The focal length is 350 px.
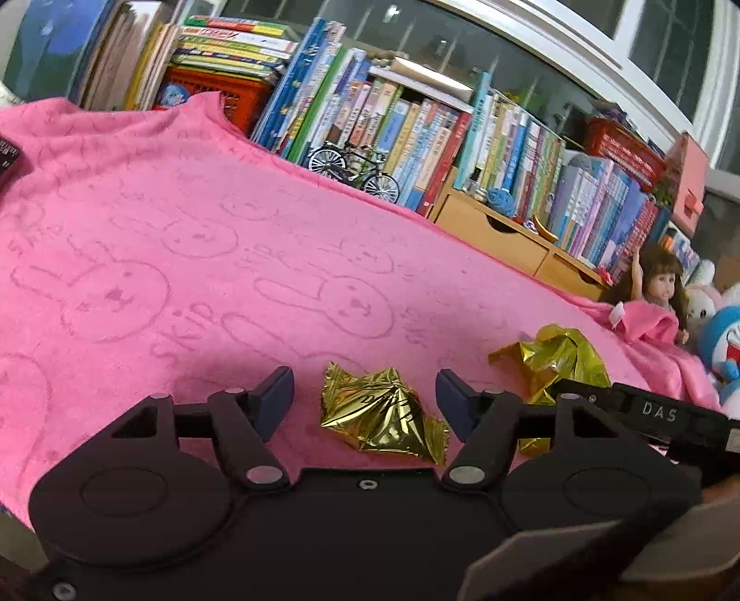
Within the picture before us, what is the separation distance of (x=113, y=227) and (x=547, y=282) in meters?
0.72

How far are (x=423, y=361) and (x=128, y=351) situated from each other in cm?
18.6

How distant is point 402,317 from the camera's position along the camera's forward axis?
278 mm

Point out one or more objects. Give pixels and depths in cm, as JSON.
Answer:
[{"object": "small gold wrapper", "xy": [381, 416], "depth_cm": 14.8}, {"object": "pink blanket", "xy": [185, 231], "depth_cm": 24.8}]

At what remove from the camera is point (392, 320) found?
0.882 feet

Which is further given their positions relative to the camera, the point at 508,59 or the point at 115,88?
the point at 508,59

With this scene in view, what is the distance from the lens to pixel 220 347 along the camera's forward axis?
0.17 meters

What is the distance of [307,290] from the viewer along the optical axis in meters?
0.25

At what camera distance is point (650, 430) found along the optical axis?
134 mm

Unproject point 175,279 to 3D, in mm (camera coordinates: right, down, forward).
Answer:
(-122, -8, 195)

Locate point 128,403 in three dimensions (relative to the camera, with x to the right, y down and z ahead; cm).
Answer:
(-10.1, 4.7, 11.4)

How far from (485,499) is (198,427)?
0.247ft

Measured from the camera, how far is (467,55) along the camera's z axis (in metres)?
0.73

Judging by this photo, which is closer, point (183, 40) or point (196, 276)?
point (196, 276)

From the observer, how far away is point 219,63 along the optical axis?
0.49 metres

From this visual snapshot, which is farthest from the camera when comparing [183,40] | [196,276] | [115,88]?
[183,40]

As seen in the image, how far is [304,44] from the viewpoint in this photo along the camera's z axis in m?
0.49

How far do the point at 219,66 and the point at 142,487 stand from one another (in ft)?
2.20
